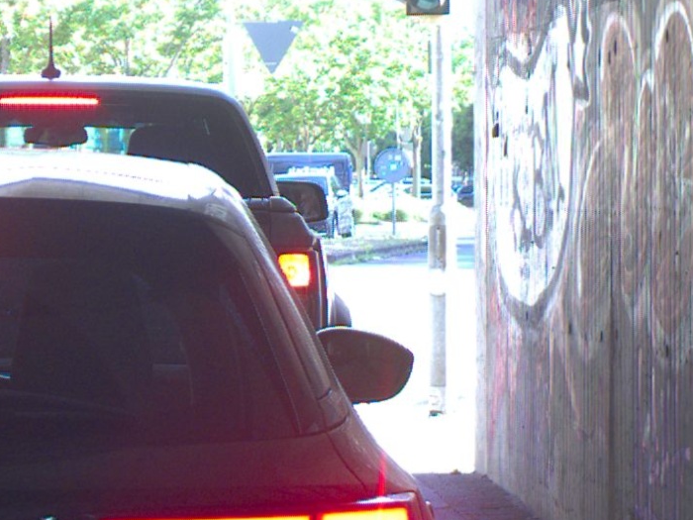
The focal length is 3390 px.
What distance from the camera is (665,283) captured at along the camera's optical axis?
11.5 m

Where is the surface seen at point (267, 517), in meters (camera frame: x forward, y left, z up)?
(4.40, 0.10, -0.33)

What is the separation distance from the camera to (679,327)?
11148 millimetres

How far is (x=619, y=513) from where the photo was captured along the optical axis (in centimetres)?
1238

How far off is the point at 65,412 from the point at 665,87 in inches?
259

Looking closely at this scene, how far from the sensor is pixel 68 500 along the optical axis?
4.40 metres

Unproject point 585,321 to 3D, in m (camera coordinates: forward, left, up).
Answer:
(13.28, -0.93, -0.24)

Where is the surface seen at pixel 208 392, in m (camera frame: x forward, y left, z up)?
(4.63, 0.19, -0.18)

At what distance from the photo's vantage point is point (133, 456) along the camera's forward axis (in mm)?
4516

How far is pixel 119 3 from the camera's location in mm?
77923

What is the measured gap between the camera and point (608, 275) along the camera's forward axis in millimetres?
12782

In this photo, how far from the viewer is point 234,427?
180 inches

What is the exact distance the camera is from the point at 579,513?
13.1 metres
